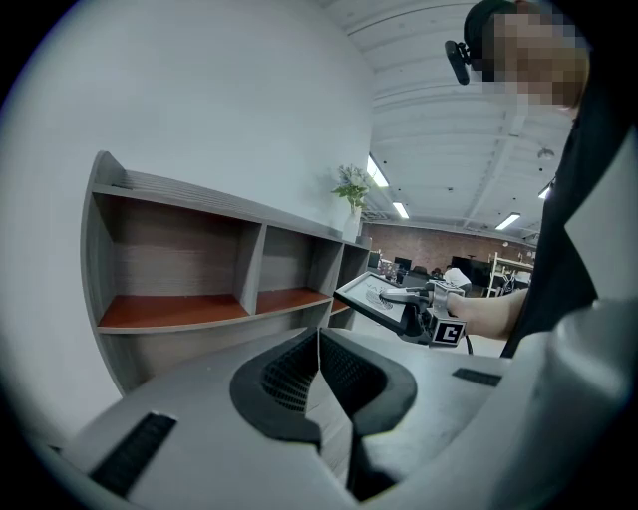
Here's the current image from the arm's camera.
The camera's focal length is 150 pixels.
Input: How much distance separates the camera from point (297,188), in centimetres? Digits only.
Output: 48.4
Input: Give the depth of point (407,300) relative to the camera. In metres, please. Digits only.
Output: 0.289
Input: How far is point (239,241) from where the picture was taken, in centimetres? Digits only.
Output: 36.2
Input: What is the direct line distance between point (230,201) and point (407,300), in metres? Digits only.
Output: 0.465
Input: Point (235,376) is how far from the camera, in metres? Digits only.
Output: 0.051
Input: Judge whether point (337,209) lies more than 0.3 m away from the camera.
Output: yes
